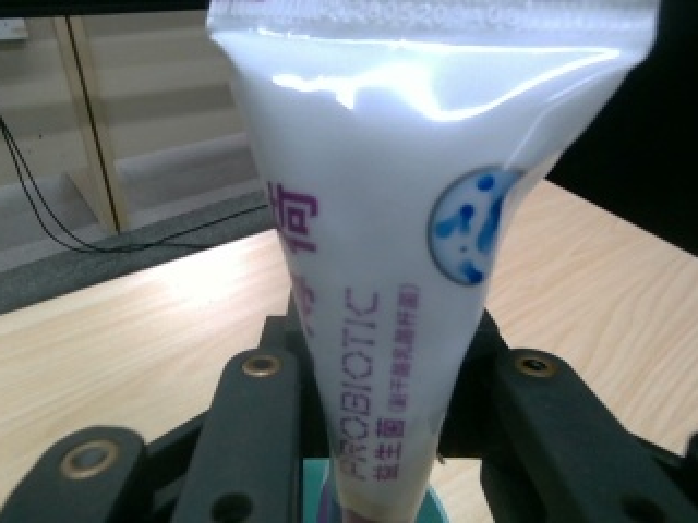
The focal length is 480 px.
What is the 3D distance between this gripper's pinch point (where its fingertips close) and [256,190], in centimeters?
159.9

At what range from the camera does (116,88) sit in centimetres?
116.1

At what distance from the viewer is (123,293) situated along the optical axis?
346mm

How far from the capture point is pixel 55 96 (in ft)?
3.501

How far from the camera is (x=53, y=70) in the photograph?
1.037 meters

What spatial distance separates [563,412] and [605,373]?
1.049ft

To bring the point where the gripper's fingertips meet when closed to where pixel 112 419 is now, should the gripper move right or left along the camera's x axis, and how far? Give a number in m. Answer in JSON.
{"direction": "left", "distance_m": 0.141}

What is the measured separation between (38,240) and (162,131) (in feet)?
1.508

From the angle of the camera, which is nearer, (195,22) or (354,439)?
(354,439)

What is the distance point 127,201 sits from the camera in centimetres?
148.5

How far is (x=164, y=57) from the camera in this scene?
1.197 m

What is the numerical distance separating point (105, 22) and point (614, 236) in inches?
44.97

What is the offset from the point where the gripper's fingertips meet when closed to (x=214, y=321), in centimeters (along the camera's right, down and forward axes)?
(-10.1, 3.5, 22.1)

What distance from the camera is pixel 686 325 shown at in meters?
0.390

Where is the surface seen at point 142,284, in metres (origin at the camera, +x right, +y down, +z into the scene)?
(-0.158, 0.018, 0.355)

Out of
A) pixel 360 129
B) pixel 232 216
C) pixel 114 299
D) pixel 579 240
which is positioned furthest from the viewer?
pixel 232 216

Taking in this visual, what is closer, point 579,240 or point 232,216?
point 579,240

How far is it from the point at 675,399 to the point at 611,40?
0.355 metres

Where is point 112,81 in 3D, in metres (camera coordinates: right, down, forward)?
(-0.589, -0.448, 1.145)

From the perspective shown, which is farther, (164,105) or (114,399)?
(164,105)

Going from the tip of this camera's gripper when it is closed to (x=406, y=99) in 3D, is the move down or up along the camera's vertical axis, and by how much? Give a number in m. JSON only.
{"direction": "up", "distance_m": 0.025}

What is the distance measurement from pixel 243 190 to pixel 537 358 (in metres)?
1.644

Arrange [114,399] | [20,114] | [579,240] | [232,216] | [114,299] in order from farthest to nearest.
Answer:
1. [232,216]
2. [20,114]
3. [579,240]
4. [114,299]
5. [114,399]

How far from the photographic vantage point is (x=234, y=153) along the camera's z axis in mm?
1831

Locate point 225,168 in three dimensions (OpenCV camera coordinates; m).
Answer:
(-0.457, -0.343, 1.734)

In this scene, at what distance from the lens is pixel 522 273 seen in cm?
41.9

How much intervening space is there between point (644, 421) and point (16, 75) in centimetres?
124.7
